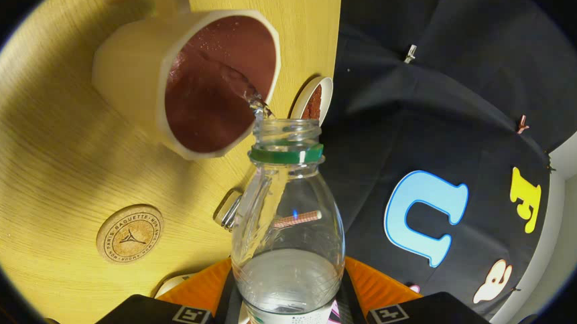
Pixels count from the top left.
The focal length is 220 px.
[request] What's the z-distance of the round cork coaster at <130, 233> from the camera, in cm?
[reply] Roughly 22.0 cm
[request] What's the z-distance of the spot at <421, 218> from the camera, in cm?
[reply] Roughly 58.1 cm
[request] Can you estimate how far the round cork coaster at <130, 233> is from the spot at <178, 221>, in cm?
[reply] Roughly 10.1 cm
[request] Please tell me the depth of the spot at <299, 238> as seen from the camera. Report lengths in cm.
[reply] Roughly 9.1 cm
[request] In this picture, how far from the camera is the spot at <178, 221>, in cm?
[reply] Roughly 31.7 cm
[request] how much farther is the spot at <401, 92> compared to the spot at <357, 186>
Report lengths in cm.
[reply] Roughly 16.3 cm
[request] What is the depth value of the spot at <433, 140>, in cm?
[reply] Roughly 70.3 cm
[request] What is the distance between the camera and the spot at <328, 274>, in cm?
[reply] Roughly 9.2 cm
